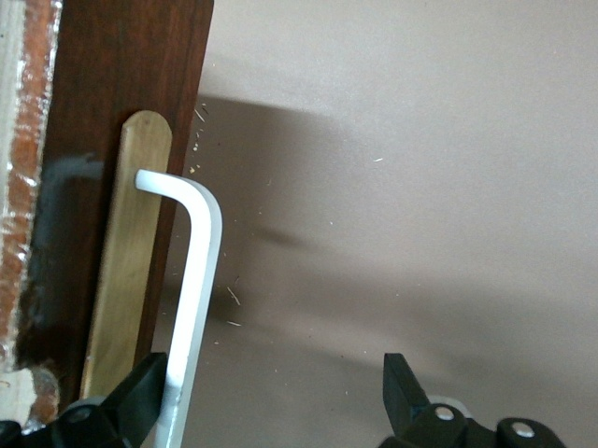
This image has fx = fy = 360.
Now determine: point (414,205) or the handle at (196,299), which is farther from the camera? Reply in plain English.
=> The more distant is point (414,205).
need distance the handle at (196,299) to point (488,343)
[inches] A rough figure will do. Reply in plain English.
=> Best guess: 9 inches.
Is distance camera to point (183,132) smaller than 4.1 inches? Reply YES or NO.
=> NO
How far does the camera sit from point (323,256) (inches)? A rough figure will do. Reply in plain English.
=> It's 11 inches away.
